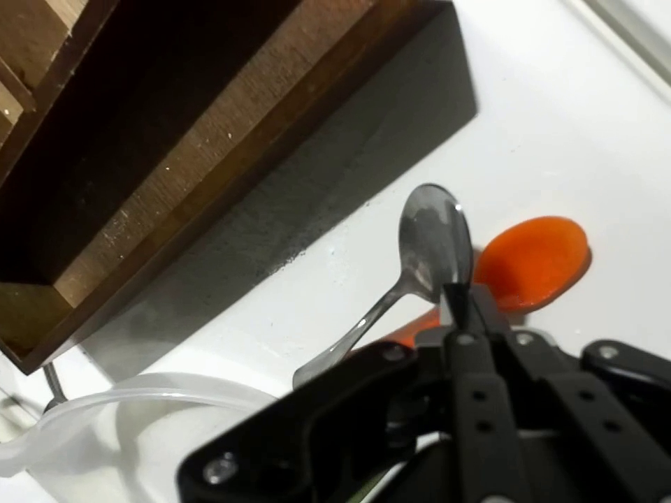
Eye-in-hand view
**Is the spot at pixel x=664, y=112 further back in the scene than the spot at pixel x=73, y=200?**
no

**Is the spot at pixel x=474, y=100 further back in the scene than the spot at pixel x=96, y=174?**
no

**Is the spot at pixel x=172, y=410 further back in the scene than the spot at pixel x=609, y=324?**
yes

**Can you estimate how far the spot at pixel x=96, y=174 is from the spot at pixel x=172, y=410? Measure in cm.**
14.6 cm

**Depth reading at the spot at pixel x=657, y=96? Measure in cm.**
17.2 cm

**how far is the spot at pixel x=664, y=112 from the spot at pixel x=474, y=100 in real life
Measure in cm.**
6.7 cm

**Based on this photo, what's the distance between the spot at pixel x=73, y=200 and the spot at pixel x=609, y=324? Measure in cm.**
27.8 cm

